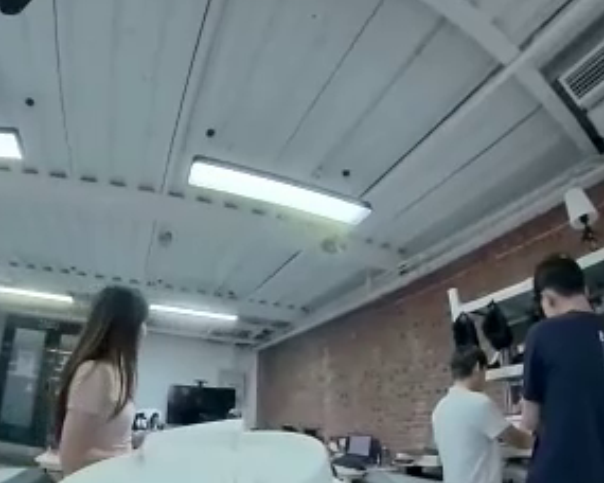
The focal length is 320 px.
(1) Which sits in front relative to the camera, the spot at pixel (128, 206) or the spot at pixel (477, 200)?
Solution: I'd say the spot at pixel (128, 206).
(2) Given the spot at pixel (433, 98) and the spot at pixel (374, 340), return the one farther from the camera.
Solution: the spot at pixel (374, 340)
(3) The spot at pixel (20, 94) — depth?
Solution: The spot at pixel (20, 94) sits about 1.48 meters away.
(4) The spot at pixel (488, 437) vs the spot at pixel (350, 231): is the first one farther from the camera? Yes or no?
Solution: no
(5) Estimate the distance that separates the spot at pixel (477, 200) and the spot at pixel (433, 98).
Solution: Close to 1.20 meters.
